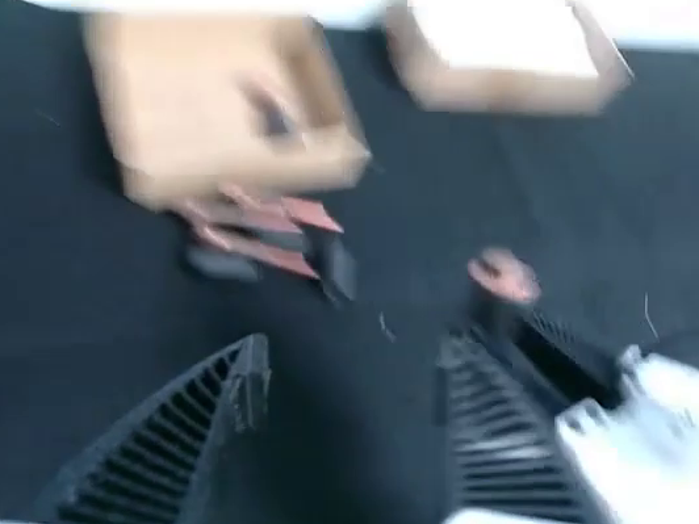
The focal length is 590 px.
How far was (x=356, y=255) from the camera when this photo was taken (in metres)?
0.401

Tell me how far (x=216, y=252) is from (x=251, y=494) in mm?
148

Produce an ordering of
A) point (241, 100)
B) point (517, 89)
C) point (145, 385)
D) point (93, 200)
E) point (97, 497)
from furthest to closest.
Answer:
point (517, 89)
point (241, 100)
point (93, 200)
point (145, 385)
point (97, 497)

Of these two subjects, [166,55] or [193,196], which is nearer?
[193,196]

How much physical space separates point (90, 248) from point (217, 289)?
0.271 feet

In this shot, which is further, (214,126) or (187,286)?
(214,126)

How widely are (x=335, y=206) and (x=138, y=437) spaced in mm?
331

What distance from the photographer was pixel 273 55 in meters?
0.462

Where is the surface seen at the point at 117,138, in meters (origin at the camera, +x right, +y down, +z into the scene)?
(-0.159, -0.085, 0.403)

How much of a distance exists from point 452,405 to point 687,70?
0.603 m

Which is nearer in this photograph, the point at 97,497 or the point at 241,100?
the point at 97,497

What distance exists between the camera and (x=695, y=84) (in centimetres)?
57.4

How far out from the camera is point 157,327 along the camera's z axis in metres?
0.351

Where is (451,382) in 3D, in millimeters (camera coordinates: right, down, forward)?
(19, 22, 109)

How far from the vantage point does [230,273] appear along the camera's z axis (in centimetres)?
37.2

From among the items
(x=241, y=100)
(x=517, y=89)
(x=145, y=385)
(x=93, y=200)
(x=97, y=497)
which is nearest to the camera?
(x=97, y=497)

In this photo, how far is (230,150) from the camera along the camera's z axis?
1.346 ft

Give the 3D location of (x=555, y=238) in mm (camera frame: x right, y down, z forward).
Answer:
(151, -17, 446)

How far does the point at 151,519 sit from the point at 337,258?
317 millimetres

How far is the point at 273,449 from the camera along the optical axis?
1.087 ft

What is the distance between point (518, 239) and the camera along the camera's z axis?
43.8 centimetres

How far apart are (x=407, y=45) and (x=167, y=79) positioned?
7.81 inches

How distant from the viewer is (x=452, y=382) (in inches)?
4.28
